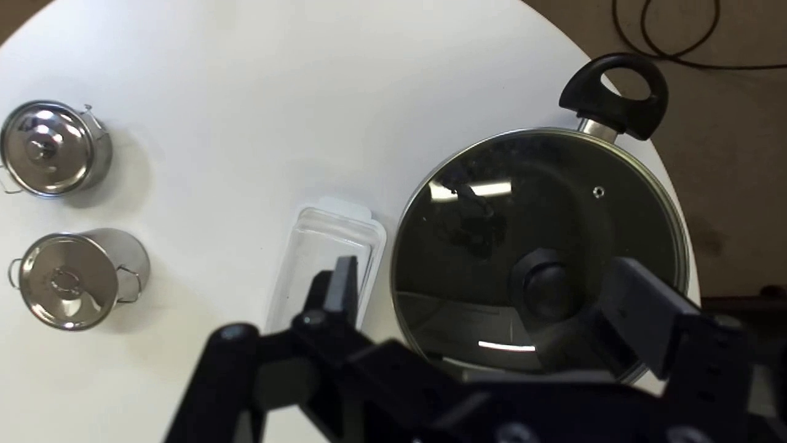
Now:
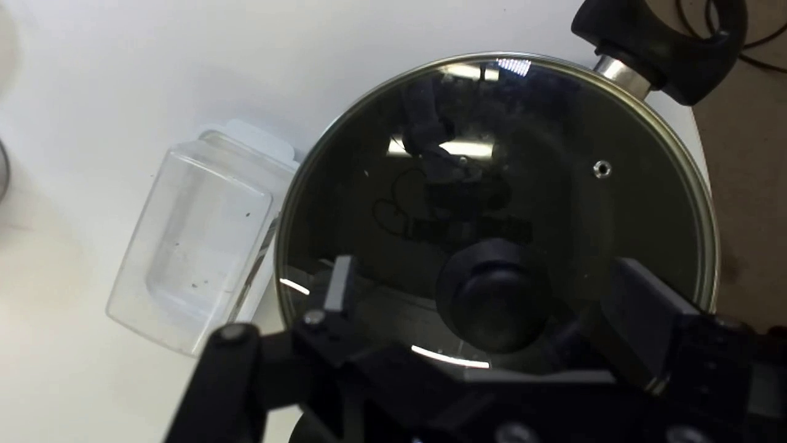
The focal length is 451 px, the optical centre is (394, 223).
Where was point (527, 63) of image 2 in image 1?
[536, 133]
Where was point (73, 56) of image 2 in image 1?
[194, 172]
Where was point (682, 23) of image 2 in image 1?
[625, 42]
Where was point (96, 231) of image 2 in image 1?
[222, 299]
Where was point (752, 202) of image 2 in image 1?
[718, 182]
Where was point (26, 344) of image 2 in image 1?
[173, 400]
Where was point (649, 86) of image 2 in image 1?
[616, 133]
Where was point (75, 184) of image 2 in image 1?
[203, 266]
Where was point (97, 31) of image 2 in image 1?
[211, 151]
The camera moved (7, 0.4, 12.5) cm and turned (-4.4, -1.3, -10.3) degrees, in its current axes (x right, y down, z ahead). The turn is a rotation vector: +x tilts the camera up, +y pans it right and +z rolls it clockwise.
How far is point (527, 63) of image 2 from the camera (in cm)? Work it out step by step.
Same point in image 1: (536, 133)
Lens distortion: small
With the camera's turn undone = (536, 133) rotated by (4.4, 1.3, 10.3) degrees = (567, 124)
Disparity in y = 124 - 63 = 61 px
Pixels from centre = 124 - 223 = -99 px
Depth = (focal length × move down - pixels from centre × move ahead) / disparity = (451 × 0.4 - (-99) × 12.5) / 61 = (180.4 - (-1237.5)) / 61 = 1417.9 / 61 = 23.2 cm
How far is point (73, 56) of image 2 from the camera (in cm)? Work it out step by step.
Same point in image 1: (194, 172)
Lens distortion: small
With the camera's turn undone = (194, 172) rotated by (4.4, 1.3, 10.3) degrees = (219, 103)
Disparity in x = 219 - 73 = 146 px
Pixels from centre = 219 - 394 = -175 px
Depth = (focal length × move right - pixels from centre × move ahead) / disparity = (451 × 7 - (-175) × 12.5) / 146 = (3157 - (-2187.5)) / 146 = 5344.5 / 146 = 36.6 cm
